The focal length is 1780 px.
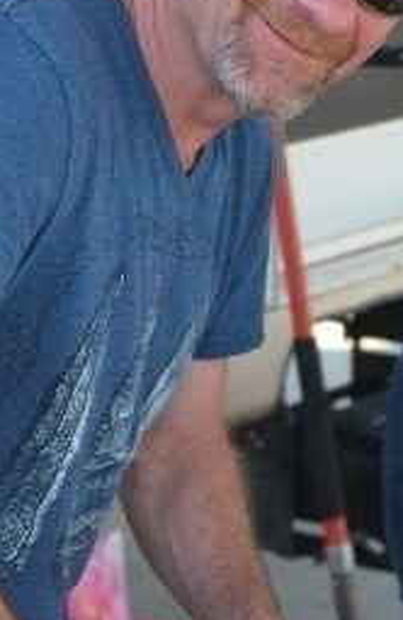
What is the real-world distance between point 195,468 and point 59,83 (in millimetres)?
839

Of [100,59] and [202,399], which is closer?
[100,59]

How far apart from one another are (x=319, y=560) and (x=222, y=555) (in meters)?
3.46

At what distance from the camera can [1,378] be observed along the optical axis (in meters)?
1.89

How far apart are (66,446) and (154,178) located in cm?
31

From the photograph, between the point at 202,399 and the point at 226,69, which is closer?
the point at 226,69

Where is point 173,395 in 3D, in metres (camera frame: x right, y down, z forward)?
(-0.04, 0.12, 2.48)

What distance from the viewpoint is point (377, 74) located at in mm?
5671

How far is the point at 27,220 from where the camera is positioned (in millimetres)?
1737

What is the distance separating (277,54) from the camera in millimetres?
1895

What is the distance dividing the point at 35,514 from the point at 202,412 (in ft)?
1.80

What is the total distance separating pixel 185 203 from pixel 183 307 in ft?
0.41

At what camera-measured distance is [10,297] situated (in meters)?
1.85

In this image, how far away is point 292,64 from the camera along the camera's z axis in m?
1.90

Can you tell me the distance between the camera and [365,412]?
18.4 ft

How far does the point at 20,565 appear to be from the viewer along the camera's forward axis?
2036mm

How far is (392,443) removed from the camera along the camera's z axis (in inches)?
125

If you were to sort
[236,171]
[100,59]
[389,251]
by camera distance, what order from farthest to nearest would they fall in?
[389,251] > [236,171] > [100,59]

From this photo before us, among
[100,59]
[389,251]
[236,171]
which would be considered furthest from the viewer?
[389,251]

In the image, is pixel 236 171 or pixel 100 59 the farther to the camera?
pixel 236 171

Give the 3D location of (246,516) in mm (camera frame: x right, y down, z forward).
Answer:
(63, 291, 2507)

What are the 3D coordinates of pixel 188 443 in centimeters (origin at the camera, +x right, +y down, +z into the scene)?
(-2, 19, 251)

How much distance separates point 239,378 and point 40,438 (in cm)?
317
